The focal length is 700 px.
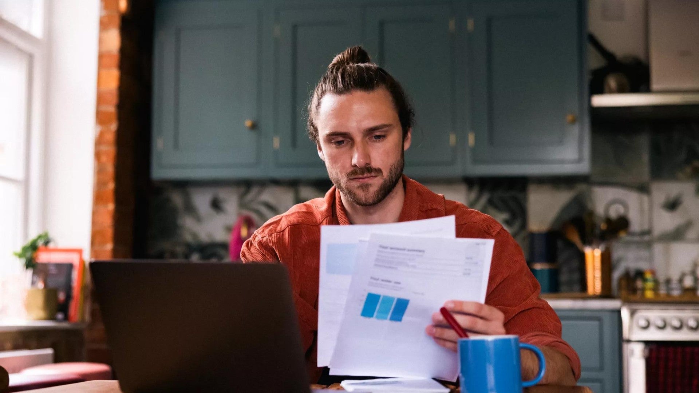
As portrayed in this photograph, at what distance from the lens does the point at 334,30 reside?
3.32 m

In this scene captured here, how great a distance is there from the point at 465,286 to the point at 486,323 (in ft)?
0.31

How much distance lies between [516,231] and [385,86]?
2.08 m

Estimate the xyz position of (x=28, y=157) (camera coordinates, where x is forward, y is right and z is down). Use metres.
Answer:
(3.23, -1.48, -0.18)

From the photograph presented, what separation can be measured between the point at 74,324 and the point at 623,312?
2263mm

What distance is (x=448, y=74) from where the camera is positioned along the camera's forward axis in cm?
323

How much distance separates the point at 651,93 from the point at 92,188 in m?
2.56

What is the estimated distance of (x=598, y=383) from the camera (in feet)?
9.38

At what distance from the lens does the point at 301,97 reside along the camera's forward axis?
330cm

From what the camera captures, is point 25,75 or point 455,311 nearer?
point 455,311

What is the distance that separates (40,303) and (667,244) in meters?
2.84

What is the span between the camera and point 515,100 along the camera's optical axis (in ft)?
10.4

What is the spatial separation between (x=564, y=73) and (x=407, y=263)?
2.45 meters

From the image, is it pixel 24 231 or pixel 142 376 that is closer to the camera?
pixel 142 376

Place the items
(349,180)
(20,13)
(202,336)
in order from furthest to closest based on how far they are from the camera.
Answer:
(20,13) → (349,180) → (202,336)

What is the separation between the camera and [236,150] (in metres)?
3.35

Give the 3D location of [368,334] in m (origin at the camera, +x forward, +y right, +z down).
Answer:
(1.05, 0.03, 0.21)

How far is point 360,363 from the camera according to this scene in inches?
42.6

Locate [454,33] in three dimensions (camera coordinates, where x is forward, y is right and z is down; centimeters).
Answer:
(324, 48, -76)

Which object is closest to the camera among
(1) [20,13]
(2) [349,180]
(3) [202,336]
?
(3) [202,336]

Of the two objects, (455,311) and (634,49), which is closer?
(455,311)

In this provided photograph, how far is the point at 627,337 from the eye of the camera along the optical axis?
9.32 ft

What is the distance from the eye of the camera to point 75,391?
1.13m
